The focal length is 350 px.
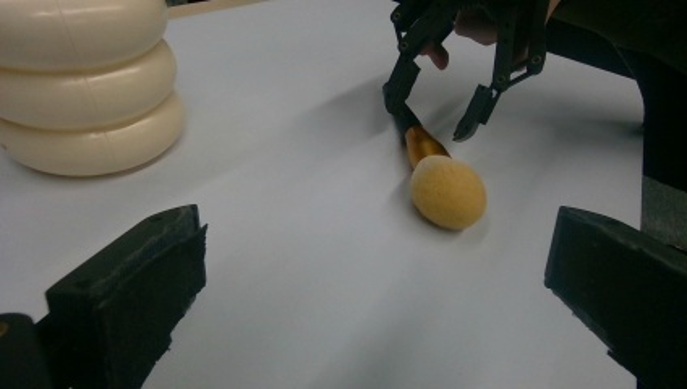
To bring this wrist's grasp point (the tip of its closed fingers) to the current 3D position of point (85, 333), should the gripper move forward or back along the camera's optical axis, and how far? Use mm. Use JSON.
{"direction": "back", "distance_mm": 60}

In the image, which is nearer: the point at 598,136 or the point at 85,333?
the point at 85,333

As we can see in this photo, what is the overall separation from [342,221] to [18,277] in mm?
162

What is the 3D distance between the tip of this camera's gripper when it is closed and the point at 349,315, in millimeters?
81

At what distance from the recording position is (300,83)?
0.341 m

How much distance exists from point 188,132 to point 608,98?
47.8 cm

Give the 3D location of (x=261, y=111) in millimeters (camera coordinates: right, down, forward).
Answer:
(-69, -71, 296)

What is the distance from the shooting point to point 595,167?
1.023 ft

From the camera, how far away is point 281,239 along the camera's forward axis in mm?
203

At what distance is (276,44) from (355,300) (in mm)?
325

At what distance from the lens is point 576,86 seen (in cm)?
44.2

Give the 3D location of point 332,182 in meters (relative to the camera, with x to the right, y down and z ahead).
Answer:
(-0.007, -0.009, 0.245)

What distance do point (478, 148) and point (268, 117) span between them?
18.2 centimetres

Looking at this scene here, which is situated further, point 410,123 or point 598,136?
point 598,136

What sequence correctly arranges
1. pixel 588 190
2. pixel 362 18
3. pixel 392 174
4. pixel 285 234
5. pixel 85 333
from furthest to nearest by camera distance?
pixel 362 18 > pixel 588 190 > pixel 392 174 > pixel 285 234 > pixel 85 333

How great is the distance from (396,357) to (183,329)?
98mm

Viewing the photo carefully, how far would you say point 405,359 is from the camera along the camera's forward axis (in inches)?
6.45

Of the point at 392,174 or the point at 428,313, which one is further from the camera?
the point at 392,174

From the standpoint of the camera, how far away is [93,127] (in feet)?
0.620

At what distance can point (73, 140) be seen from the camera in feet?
0.620

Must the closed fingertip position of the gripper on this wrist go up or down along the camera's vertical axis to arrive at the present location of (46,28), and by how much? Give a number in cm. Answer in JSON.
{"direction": "up", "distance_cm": 8.0}

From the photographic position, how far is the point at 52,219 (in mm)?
187

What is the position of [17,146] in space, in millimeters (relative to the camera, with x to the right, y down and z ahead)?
(-175, -26, 187)

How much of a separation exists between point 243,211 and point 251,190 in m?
0.019

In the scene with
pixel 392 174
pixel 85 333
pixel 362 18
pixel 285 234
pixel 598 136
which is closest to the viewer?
pixel 85 333

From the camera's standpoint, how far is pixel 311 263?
194 mm

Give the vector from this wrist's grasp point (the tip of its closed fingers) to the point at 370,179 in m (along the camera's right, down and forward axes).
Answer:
(0.009, -0.019, 0.140)
